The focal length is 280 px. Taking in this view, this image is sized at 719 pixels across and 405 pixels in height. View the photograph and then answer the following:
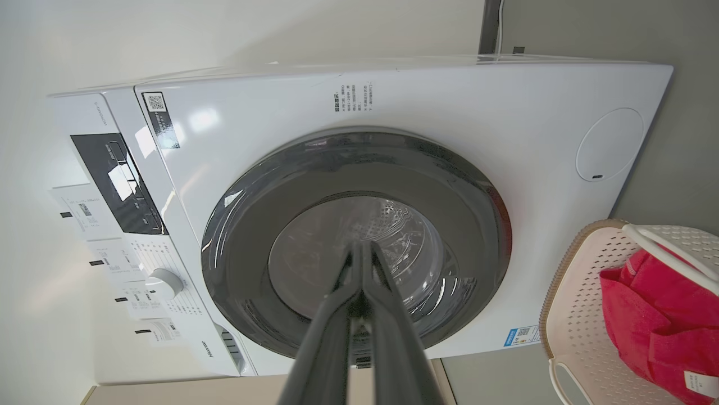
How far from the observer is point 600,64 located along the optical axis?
29.1 cm

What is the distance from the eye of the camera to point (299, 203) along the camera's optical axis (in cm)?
33.5

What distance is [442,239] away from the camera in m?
0.388

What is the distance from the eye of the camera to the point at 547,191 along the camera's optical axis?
0.368m

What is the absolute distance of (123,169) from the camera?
338 millimetres

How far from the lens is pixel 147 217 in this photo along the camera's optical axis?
0.374 metres

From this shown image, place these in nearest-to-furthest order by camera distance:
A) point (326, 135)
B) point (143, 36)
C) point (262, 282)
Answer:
1. point (326, 135)
2. point (262, 282)
3. point (143, 36)

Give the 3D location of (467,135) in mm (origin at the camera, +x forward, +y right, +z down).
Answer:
(324, 129, -81)

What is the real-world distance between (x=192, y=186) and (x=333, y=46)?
1.512ft

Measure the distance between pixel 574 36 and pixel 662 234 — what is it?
0.348m

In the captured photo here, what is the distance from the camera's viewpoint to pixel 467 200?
328 millimetres

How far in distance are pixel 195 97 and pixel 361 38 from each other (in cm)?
45.0

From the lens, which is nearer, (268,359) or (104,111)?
(104,111)

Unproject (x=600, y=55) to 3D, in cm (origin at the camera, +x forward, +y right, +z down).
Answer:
(39.5, 36.4, -22.6)

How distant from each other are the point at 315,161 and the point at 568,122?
30.2cm

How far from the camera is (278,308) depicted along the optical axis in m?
0.461

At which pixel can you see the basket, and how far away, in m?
[578, 315], 0.417 m
